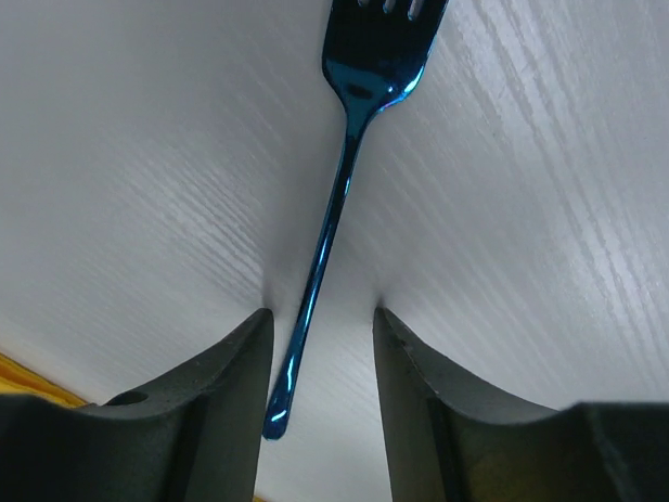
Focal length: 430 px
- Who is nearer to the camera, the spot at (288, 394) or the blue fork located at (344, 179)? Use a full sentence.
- Of the spot at (288, 394) and the blue fork located at (344, 179), the shallower in depth is the blue fork located at (344, 179).
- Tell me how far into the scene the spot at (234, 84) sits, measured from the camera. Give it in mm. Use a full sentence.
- In camera coordinates, the spot at (234, 84) has a depth of 104 mm.
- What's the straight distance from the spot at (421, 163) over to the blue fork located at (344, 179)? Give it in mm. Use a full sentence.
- The direct distance between the spot at (421, 163) and the blue fork located at (344, 179) works out to 21 mm.
